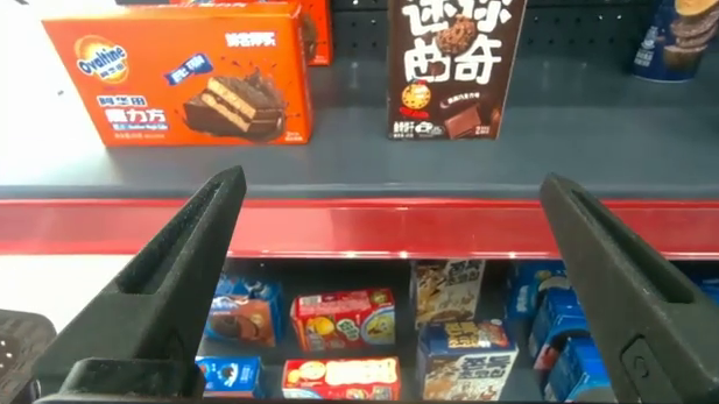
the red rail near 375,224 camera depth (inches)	10.2
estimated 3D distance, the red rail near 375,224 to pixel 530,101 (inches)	8.8
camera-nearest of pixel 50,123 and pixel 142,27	pixel 142,27
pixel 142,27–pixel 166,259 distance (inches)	9.2
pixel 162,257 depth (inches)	3.5
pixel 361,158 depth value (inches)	11.6
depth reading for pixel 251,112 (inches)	11.5
